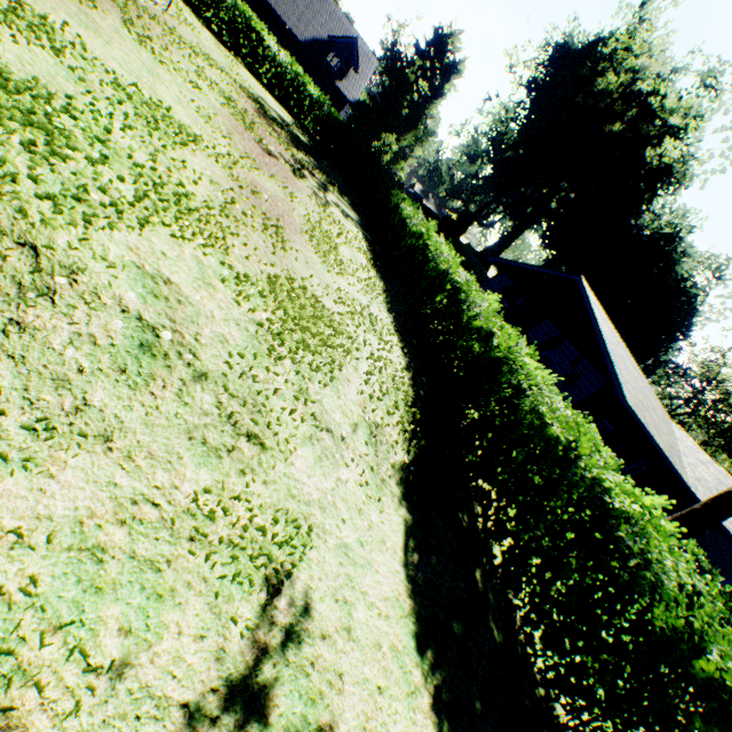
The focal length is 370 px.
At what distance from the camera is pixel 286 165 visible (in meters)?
13.8

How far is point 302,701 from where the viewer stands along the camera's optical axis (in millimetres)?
3379

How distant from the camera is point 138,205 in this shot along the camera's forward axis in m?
4.86

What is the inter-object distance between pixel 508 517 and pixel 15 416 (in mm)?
7126

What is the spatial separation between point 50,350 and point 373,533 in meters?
4.54

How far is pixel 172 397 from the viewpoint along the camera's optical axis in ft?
13.1

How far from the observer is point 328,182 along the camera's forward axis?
17797 mm

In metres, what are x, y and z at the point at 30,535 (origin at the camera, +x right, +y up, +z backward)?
(-2.49, -1.26, -2.72)

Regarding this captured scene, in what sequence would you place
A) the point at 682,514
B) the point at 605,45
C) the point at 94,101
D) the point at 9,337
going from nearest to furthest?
the point at 9,337
the point at 94,101
the point at 682,514
the point at 605,45

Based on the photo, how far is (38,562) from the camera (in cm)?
266

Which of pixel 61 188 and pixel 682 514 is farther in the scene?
pixel 682 514

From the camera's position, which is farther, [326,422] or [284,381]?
[326,422]

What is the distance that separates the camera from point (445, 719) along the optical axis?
174 inches

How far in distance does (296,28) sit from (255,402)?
37762 mm

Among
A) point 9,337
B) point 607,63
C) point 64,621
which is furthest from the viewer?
point 607,63

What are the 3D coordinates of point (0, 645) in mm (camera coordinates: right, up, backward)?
(-2295, -1756, -2299)

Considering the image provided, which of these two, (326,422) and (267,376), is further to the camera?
(326,422)

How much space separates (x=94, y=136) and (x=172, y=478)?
4.78m

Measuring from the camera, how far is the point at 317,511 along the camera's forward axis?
4.90 metres

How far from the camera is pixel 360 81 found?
3384 cm

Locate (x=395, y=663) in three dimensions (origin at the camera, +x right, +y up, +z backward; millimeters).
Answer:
(350, -3571, -4387)

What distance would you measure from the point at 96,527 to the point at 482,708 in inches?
213

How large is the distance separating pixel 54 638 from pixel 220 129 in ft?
39.4
